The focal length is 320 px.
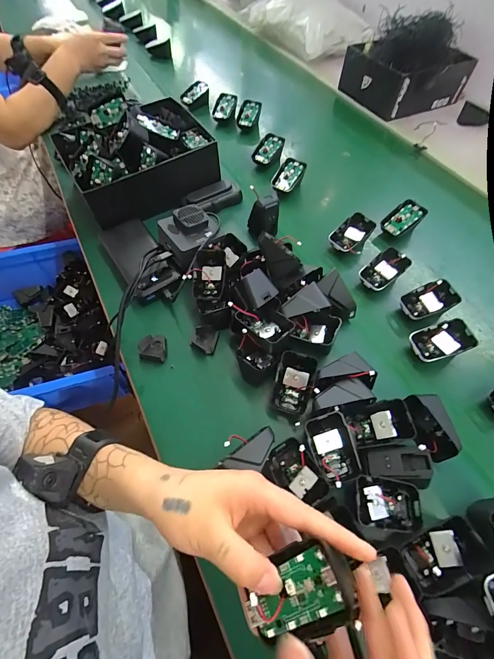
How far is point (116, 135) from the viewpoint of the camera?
0.506m

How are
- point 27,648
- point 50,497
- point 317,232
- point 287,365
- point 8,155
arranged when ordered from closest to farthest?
point 27,648 → point 50,497 → point 287,365 → point 8,155 → point 317,232

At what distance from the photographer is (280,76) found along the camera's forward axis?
104.2 cm

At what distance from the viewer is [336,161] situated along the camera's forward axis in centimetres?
121.9

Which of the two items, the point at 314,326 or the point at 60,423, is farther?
the point at 314,326

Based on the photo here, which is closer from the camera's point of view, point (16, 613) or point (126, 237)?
point (16, 613)

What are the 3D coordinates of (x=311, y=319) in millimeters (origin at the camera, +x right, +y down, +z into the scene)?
(86, -14, 421)

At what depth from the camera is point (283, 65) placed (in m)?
1.019

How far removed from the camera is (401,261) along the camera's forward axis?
1.535ft

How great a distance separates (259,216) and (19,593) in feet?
1.563

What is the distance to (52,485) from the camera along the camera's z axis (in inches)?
9.48

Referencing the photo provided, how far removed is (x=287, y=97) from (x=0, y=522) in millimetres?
1306

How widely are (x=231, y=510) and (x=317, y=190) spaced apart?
1.372 meters

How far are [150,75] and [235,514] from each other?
3.698 ft

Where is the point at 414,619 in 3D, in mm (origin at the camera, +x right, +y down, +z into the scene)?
(95, 164, 179)

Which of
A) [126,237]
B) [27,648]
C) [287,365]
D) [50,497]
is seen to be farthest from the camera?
[126,237]

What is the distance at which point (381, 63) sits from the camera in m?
0.699

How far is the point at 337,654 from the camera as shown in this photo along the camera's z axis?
0.213m

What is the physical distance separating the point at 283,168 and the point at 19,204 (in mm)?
669

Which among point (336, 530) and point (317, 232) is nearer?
point (336, 530)

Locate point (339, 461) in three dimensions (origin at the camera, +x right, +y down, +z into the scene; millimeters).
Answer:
(100, 143, 342)

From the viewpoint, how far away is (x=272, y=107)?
1111 millimetres

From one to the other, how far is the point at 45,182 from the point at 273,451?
0.870m
